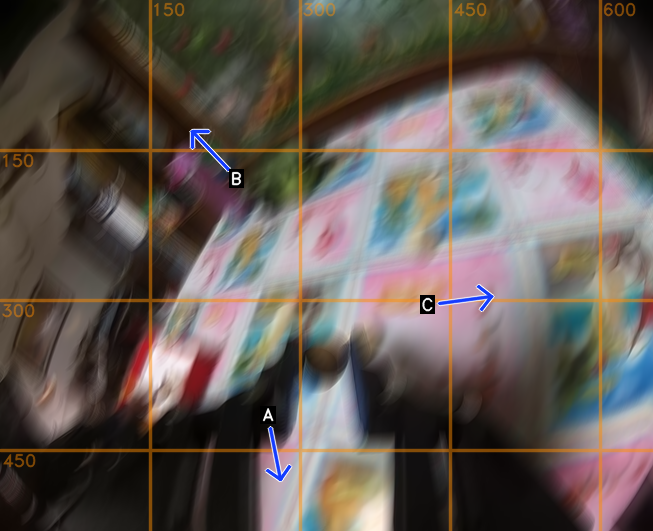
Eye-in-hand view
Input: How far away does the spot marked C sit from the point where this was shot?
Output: 138 mm
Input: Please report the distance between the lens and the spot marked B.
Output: 1291 mm
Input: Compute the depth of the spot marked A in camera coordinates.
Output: 142 mm
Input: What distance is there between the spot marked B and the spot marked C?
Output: 1793 mm
